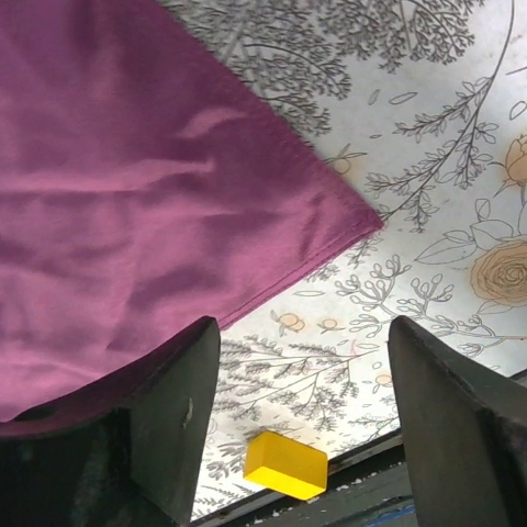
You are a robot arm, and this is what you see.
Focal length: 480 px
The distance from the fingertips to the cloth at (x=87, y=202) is 4.4in.
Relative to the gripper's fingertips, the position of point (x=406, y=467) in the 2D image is lower.
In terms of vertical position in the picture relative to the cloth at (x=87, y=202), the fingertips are further down.
